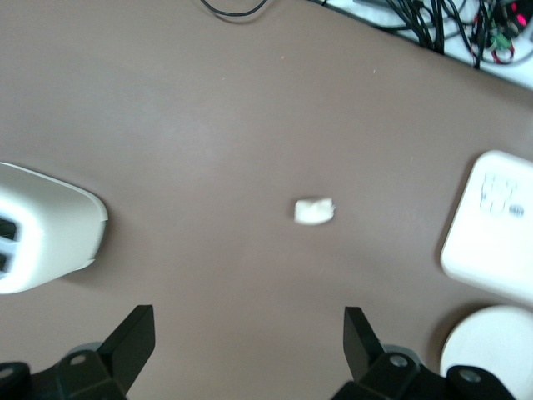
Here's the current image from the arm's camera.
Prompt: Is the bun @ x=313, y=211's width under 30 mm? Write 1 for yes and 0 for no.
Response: 0

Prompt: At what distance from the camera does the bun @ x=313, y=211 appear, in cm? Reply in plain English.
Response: The bun @ x=313, y=211 lies at roughly 52.3 cm from the camera.

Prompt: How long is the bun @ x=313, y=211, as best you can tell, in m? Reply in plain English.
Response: Measured along its longest side, the bun @ x=313, y=211 is about 0.065 m.

